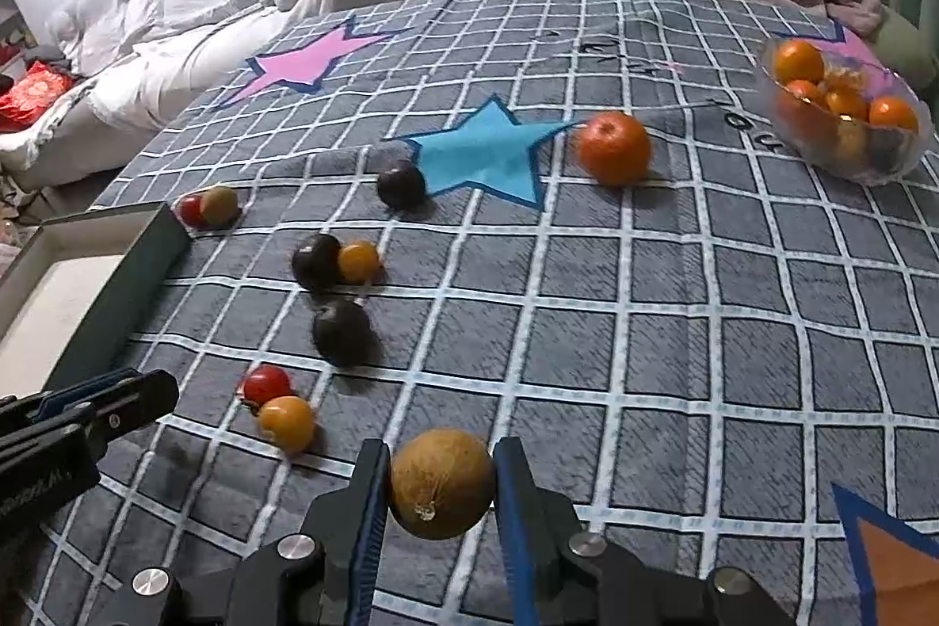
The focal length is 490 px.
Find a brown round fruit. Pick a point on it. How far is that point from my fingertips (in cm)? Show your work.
Where the fingertips would meet: pixel (441, 467), depth ≈ 12.9 cm
Brown round fruit: pixel (441, 485), depth ≈ 10.3 cm
Forward = object depth − fingertip depth = 10.3 − 12.9 = -2.6 cm
Right of the fingertips ≈ 0.0 cm
Down from the fingertips ≈ -0.3 cm
Straight-line distance = √(forward² + right² + down²) = √((-2.6)² + 0.0² + (-0.3)²) = 2.6 cm
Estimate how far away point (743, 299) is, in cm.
17.5
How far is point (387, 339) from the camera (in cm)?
20.8
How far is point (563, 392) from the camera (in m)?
0.174
